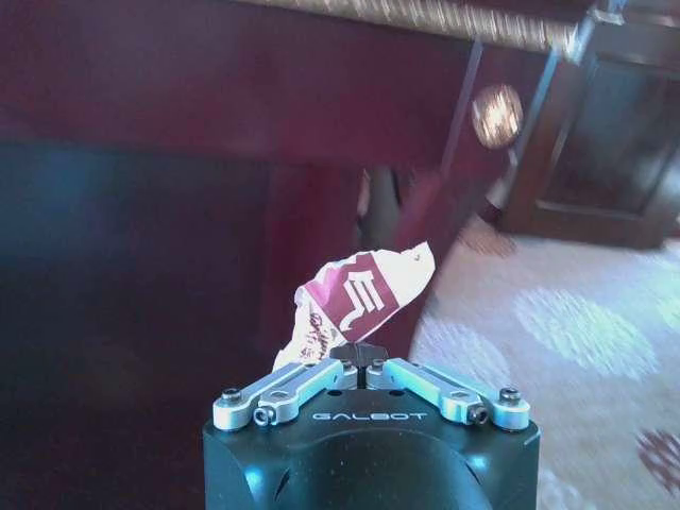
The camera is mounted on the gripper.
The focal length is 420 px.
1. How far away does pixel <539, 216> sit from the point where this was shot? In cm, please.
about 194.3cm
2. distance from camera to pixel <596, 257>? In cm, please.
about 189.9cm
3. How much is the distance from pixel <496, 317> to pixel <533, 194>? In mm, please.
about 813mm
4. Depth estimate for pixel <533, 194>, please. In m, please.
about 1.898m
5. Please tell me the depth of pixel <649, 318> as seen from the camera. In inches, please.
about 58.8in
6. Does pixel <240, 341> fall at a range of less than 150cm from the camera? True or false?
true
